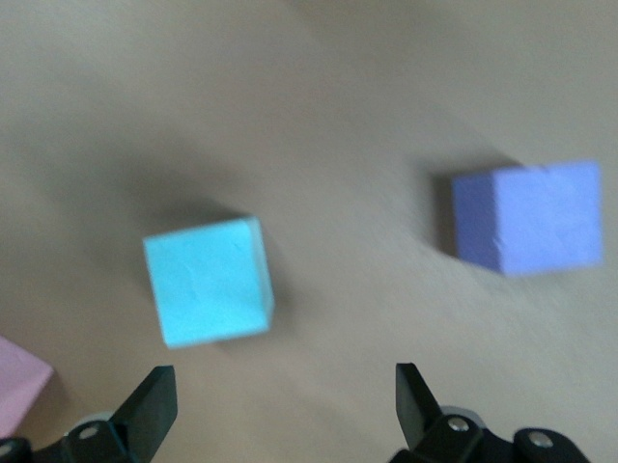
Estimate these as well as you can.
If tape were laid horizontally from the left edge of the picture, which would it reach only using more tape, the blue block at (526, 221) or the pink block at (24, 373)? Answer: the blue block
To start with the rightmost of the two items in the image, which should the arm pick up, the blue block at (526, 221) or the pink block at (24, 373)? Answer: the blue block
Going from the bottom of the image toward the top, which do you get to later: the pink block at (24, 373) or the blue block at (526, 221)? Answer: the blue block
